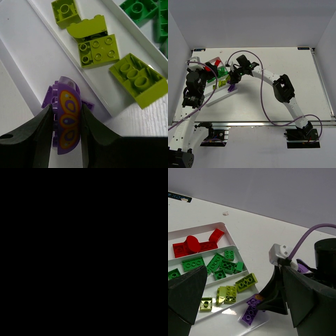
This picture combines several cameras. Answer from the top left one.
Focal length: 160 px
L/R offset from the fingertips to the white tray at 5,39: Left by 10.9 cm
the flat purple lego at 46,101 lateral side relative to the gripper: Left
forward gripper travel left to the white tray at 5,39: 14.8 cm
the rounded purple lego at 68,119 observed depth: 12.8 cm
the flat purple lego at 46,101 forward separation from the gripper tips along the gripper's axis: 3.9 cm
